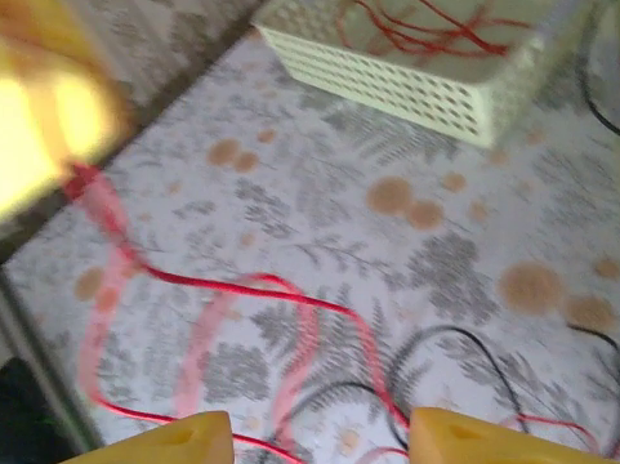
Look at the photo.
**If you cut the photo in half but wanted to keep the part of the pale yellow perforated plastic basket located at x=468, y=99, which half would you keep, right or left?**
right

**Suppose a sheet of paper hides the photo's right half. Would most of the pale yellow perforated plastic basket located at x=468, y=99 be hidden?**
yes

